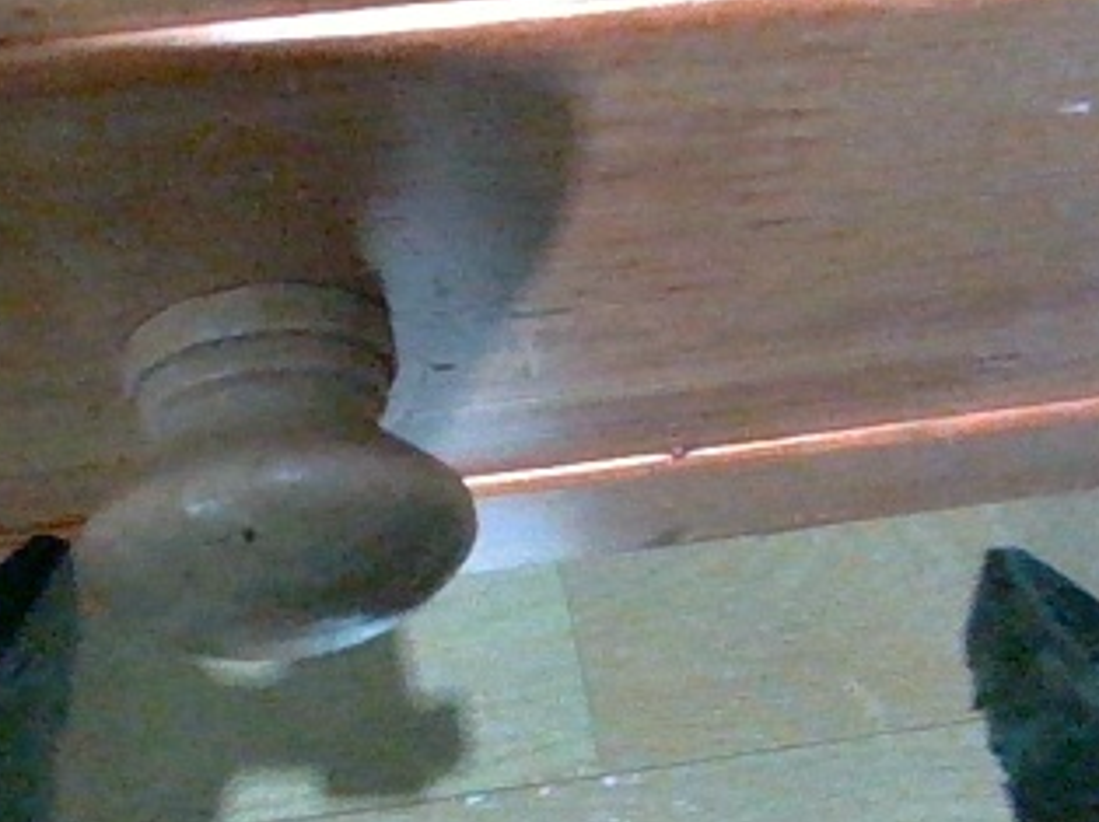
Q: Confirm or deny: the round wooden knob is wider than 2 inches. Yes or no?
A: No.
